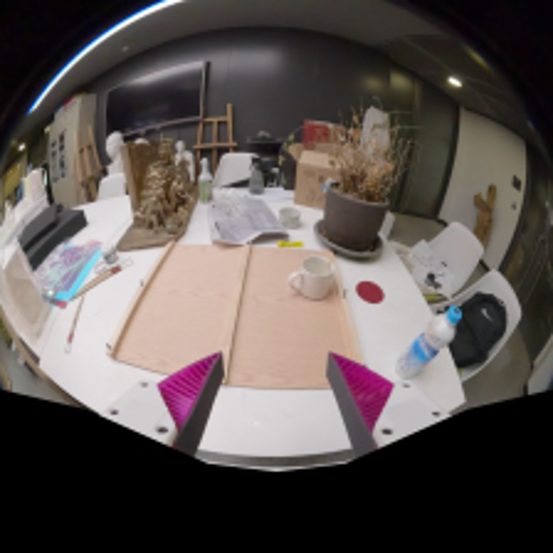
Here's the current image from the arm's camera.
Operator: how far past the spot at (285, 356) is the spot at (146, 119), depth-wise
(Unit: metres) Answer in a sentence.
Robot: My estimate is 1.281 m.
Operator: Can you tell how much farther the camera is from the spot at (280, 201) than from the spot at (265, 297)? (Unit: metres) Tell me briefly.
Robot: Roughly 0.504 m farther from the camera.
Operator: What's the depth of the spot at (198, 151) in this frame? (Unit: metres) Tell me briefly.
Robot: About 2.216 m.
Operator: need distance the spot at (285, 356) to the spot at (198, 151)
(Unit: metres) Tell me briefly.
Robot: Looks like 2.656 m.
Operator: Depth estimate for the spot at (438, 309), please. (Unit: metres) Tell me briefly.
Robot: Looks like 0.938 m.
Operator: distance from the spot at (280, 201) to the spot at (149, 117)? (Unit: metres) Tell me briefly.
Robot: About 2.325 m.
